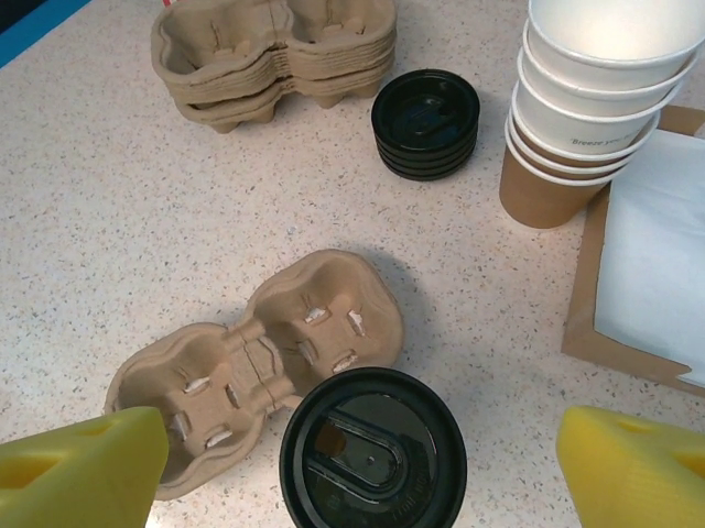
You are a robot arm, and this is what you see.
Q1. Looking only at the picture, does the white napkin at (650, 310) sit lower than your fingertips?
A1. No.

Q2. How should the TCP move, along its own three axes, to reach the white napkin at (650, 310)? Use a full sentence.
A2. In the end effector's own frame, reaching the white napkin at (650, 310) takes a move of 0.208 m to the right, 0.089 m down and 0.191 m forward.

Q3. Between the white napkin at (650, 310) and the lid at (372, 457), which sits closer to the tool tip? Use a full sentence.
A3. Checking the white napkin at (650, 310) against the lid at (372, 457), the one nearer my gripper is the lid.

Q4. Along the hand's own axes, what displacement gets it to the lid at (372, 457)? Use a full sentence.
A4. Using the gripper's own axes, the move from the fingertips to the lid at (372, 457) is 0.007 m to the right, 0.092 m down and 0.070 m forward.

